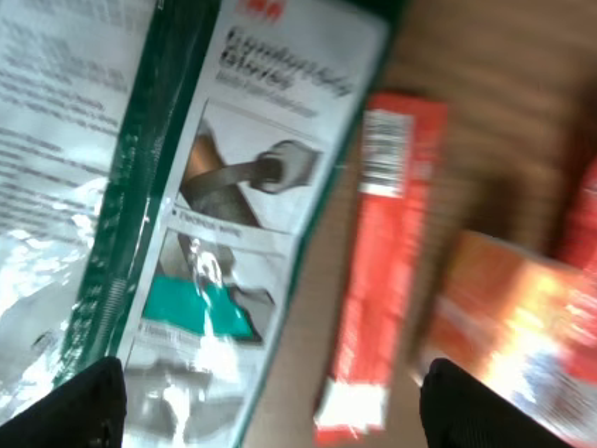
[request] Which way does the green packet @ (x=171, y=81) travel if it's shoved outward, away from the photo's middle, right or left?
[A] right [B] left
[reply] B
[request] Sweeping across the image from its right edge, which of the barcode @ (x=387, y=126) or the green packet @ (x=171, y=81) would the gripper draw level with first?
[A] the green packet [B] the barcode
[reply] B
